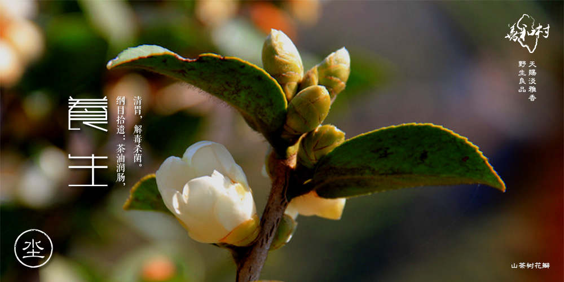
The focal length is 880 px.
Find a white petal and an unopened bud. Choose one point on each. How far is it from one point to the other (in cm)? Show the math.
White petal: pixel (202, 209), depth ≈ 23.8 cm
Unopened bud: pixel (282, 62), depth ≈ 24.9 cm
Offset across the image ≈ 4.6 cm
Depth offset = 24.9 − 23.8 = 1.1 cm
Straight-line distance = √(offset across the image² + depth offset²) = √(4.6² + 1.1²) = 4.7 cm
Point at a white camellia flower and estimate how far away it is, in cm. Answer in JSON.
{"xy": [209, 195], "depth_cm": 23.8}
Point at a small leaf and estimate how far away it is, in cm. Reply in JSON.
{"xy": [402, 162], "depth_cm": 24.2}
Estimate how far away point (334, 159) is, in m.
0.247
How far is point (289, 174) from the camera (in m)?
0.253
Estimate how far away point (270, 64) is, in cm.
25.0
